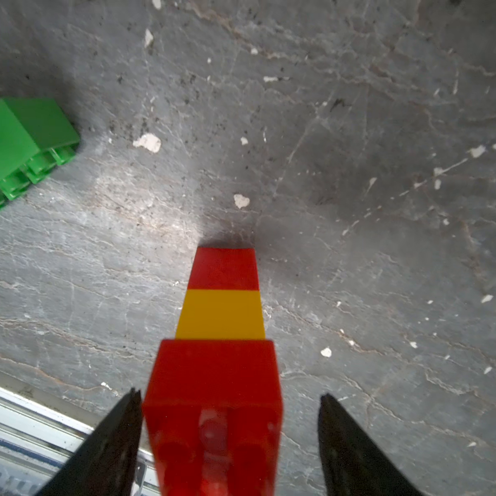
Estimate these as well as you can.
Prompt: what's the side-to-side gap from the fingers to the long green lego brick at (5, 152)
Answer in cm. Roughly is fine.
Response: 9 cm left

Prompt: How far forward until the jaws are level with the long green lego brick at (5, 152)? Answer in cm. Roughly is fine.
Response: 5 cm

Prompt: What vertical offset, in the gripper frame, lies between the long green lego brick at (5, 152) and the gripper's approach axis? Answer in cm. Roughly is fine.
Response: 7 cm up

